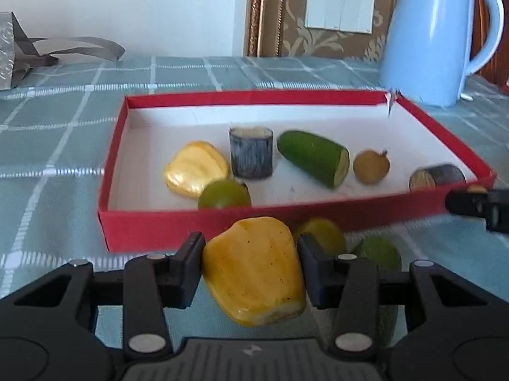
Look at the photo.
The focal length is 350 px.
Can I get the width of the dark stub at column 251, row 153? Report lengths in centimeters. 3.4
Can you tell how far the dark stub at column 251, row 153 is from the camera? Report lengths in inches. 10.9
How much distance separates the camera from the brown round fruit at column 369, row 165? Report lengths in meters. 0.289
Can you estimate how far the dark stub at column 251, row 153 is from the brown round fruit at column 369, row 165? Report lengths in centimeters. 10.2
